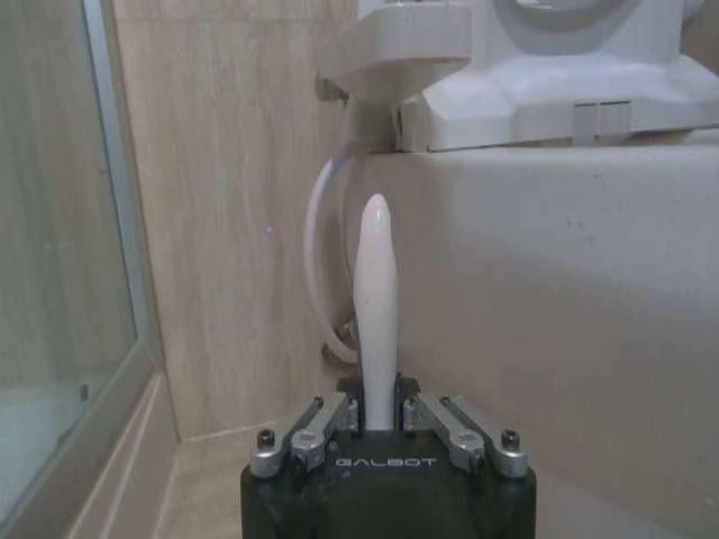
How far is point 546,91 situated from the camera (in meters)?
0.375

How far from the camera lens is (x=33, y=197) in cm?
42.7

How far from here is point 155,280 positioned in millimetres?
559

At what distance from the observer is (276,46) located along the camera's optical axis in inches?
22.69

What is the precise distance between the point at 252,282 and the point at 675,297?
538 millimetres

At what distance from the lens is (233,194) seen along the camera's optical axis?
577 mm

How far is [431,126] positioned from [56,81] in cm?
48.2

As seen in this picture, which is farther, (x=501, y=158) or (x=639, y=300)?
(x=501, y=158)

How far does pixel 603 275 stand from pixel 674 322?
1.42 inches

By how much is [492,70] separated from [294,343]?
46.1 centimetres

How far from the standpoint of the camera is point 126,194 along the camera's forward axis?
0.526 metres

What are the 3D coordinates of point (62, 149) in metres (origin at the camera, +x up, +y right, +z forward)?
(0.130, -0.390, 0.468)

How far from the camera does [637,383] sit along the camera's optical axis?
201mm

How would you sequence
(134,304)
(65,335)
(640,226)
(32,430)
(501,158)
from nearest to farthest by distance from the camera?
(640,226)
(501,158)
(32,430)
(65,335)
(134,304)

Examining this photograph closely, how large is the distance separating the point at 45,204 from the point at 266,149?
11.40 inches

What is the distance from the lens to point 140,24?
528 mm

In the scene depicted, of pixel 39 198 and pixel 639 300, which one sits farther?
pixel 39 198

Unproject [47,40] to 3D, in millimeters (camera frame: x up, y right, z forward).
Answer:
(231, -397, 454)

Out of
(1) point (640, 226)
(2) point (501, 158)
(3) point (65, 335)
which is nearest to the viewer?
(1) point (640, 226)

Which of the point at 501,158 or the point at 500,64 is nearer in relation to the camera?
the point at 501,158

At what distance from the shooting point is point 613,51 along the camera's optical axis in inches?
16.92

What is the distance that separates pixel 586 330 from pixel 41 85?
0.609 metres

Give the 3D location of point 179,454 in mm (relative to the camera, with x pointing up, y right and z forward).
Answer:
(-204, -287, 569)
